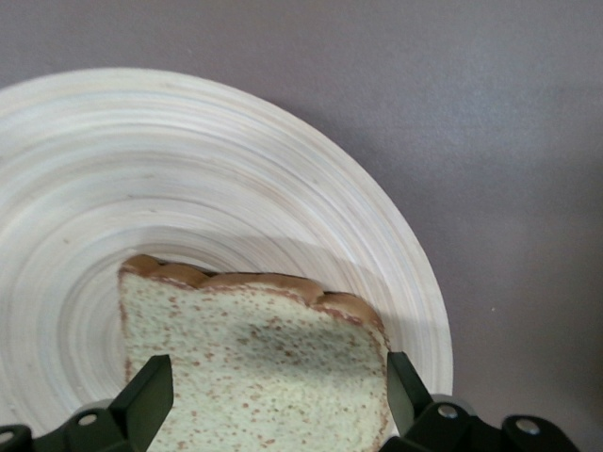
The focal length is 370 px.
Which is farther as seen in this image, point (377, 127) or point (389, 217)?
point (377, 127)

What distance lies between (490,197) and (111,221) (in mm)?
203

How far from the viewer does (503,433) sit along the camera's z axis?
97 mm

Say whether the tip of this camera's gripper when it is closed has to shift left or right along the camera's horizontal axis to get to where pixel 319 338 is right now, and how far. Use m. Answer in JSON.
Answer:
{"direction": "right", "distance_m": 0.019}

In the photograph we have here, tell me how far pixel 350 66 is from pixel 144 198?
0.125 metres

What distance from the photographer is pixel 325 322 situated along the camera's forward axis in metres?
0.176

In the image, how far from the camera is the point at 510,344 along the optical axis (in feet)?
0.720

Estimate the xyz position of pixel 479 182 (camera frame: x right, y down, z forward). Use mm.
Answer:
(96, -25, 200)

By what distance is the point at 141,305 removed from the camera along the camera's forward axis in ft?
0.593

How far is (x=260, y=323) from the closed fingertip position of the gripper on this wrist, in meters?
0.022

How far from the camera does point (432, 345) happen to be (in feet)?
0.598

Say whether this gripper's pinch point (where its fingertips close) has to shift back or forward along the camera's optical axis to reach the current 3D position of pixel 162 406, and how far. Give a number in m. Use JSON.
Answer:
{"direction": "back", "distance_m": 0.025}

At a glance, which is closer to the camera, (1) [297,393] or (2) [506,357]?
(1) [297,393]

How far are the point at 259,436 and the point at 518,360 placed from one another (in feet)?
0.528

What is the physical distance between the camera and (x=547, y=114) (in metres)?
0.191

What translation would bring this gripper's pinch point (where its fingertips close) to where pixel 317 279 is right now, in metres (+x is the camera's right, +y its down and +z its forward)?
(0.017, -0.034, 0.020)

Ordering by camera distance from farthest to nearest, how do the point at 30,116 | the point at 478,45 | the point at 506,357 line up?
the point at 506,357, the point at 478,45, the point at 30,116

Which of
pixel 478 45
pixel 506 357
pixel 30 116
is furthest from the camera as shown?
pixel 506 357

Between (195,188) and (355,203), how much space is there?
3.05 inches

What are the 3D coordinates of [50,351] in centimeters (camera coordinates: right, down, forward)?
(-14.2, 7.0, 20.3)

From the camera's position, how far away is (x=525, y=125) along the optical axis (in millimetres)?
193

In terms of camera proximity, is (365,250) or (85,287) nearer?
(365,250)

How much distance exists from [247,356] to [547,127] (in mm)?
198

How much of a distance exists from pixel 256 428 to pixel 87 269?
0.409 ft

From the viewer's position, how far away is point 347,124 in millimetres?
195

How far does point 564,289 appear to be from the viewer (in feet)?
0.694

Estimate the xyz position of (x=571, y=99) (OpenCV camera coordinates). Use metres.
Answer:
(0.140, -0.067, 0.189)
